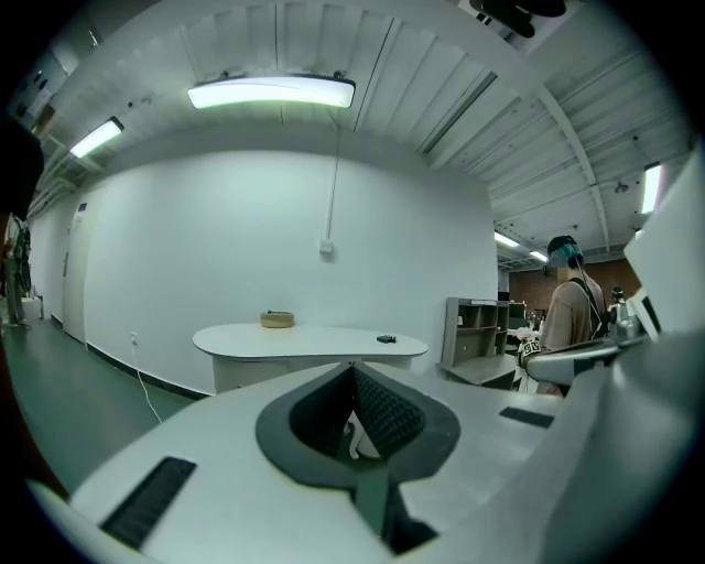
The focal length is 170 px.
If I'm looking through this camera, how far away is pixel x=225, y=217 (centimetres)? 101.8 centimeters
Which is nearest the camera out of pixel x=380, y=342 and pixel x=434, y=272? pixel x=380, y=342
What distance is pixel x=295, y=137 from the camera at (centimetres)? 116.0 centimeters
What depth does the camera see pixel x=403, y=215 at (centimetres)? 135.5 centimeters
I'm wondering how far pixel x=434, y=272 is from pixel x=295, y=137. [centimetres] 174.6 centimeters
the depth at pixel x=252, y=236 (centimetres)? 106.7 centimeters
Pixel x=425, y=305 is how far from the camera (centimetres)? 137.0 centimeters
